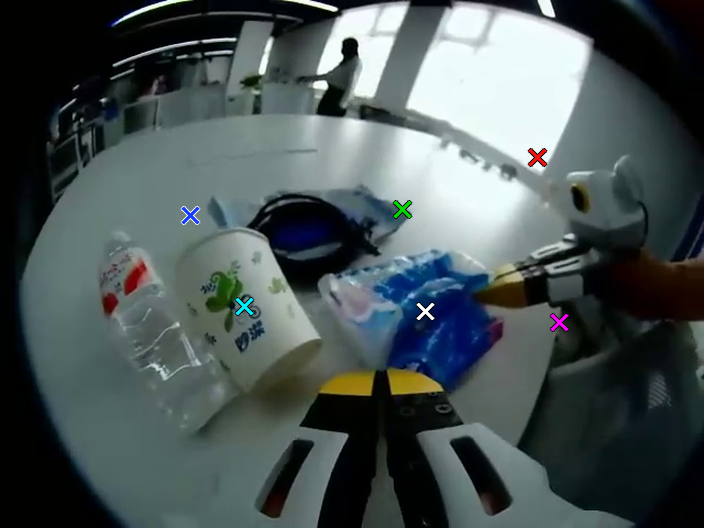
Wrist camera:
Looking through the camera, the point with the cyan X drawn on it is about 10 centimeters away.
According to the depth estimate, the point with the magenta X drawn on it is 26 centimeters from the camera.
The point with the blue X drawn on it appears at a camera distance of 21 centimeters.
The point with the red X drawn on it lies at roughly 156 centimeters from the camera.
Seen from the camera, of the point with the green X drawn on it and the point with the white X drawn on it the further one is the point with the green X drawn on it.
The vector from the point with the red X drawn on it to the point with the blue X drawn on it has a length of 238 centimeters.
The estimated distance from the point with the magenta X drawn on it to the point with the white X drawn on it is 26 centimeters.
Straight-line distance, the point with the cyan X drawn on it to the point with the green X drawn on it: 24 centimeters.
